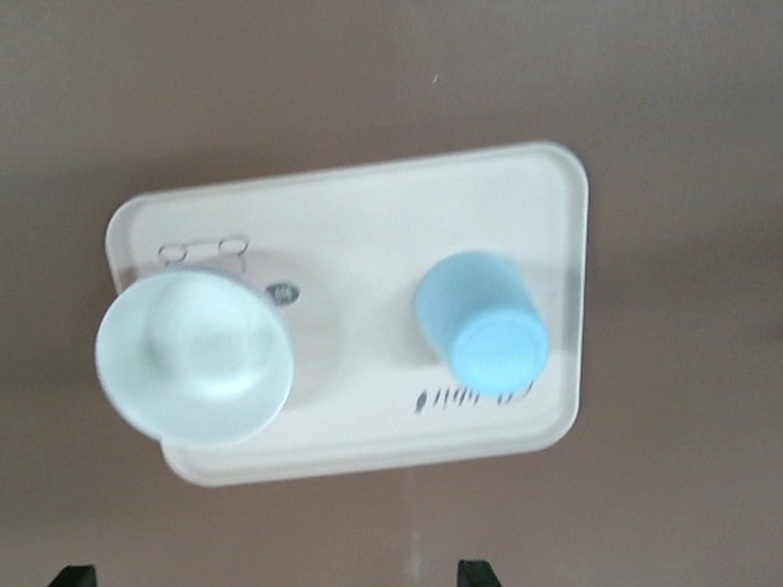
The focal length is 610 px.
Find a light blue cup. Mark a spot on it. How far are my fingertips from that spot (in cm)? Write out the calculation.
Where the fingertips would meet: pixel (280, 574), depth ≈ 16.4 cm
Light blue cup: pixel (479, 320), depth ≈ 32.8 cm
Ahead = object depth - fingertip depth = 32.8 - 16.4 = 16.4 cm
Right of the fingertips ≈ 9.7 cm
Down from the fingertips ≈ -7.5 cm
Total distance = √(ahead² + right² + down²) = √(16.4² + 9.7² + (-7.5)²) = 20.5 cm
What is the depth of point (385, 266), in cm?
40.4
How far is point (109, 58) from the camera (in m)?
0.352
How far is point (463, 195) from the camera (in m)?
0.385
